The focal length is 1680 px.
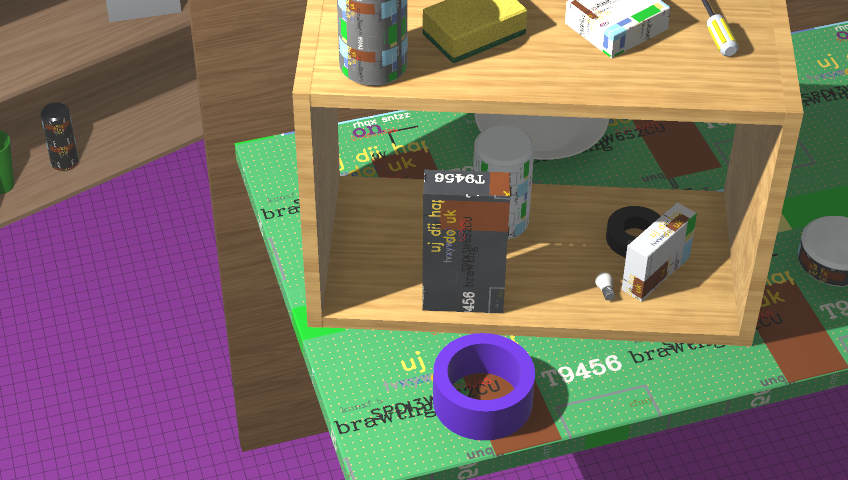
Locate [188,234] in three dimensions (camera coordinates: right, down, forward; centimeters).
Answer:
(-43.6, -1.0, 311.4)

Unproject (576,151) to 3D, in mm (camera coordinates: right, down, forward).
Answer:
(182, -106, 2006)

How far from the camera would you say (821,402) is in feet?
9.330

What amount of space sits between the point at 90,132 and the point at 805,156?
1687 millimetres

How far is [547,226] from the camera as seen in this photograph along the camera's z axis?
75.75 inches

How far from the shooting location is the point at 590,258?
1.889 m

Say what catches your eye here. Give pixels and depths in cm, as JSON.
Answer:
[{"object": "box", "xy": [465, 240], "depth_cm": 175.1}]

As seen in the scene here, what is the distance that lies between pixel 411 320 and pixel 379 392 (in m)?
0.095

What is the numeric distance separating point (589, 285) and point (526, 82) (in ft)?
1.089

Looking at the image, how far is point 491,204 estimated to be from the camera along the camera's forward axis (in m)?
1.712

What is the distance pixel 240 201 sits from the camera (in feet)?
7.768

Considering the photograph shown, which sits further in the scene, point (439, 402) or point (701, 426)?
point (701, 426)

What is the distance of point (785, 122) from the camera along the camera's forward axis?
1590 millimetres

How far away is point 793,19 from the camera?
244.8cm

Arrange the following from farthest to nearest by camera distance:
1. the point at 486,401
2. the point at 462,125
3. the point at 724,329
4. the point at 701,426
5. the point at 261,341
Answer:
1. the point at 701,426
2. the point at 261,341
3. the point at 462,125
4. the point at 724,329
5. the point at 486,401

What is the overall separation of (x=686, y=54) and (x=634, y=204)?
339mm

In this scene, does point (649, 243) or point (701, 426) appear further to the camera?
point (701, 426)

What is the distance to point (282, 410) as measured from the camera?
271.9 cm
